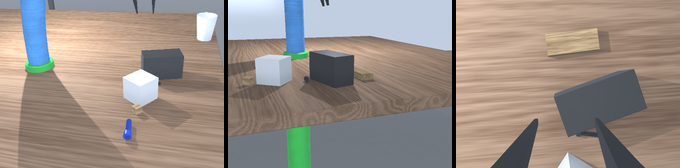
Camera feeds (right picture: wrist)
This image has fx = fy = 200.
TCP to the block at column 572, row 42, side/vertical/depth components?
Right 0 inches, up 2 inches and forward 7 inches
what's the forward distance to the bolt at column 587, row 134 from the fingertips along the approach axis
Approx. 6 inches
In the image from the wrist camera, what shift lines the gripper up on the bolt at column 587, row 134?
Right 1 inch and down 4 inches
